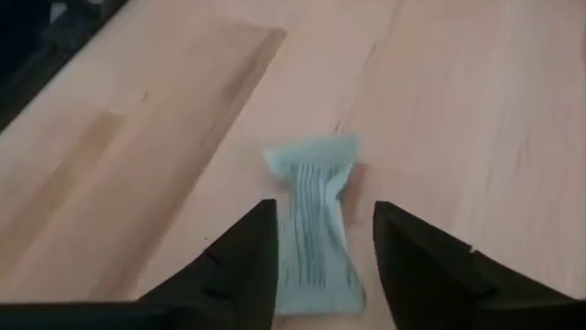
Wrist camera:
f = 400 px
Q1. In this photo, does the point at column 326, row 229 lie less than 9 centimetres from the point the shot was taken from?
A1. no

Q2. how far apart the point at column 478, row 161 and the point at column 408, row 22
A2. 8.3 centimetres

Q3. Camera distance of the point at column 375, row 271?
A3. 13.5 centimetres

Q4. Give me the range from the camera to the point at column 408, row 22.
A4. 19.6 centimetres

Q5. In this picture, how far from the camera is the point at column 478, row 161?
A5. 15.2 centimetres

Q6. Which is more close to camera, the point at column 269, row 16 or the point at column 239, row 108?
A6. the point at column 239, row 108

